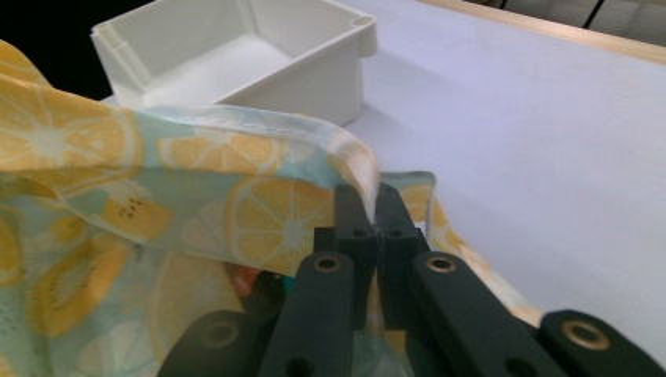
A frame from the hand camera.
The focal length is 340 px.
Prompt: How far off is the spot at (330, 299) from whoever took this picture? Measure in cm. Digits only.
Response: 6.1

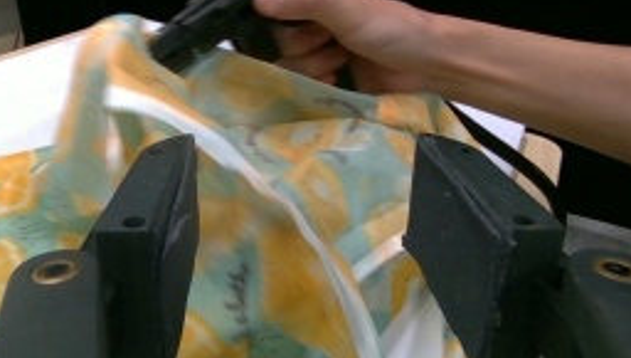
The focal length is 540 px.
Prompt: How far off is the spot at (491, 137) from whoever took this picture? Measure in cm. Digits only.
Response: 46.0

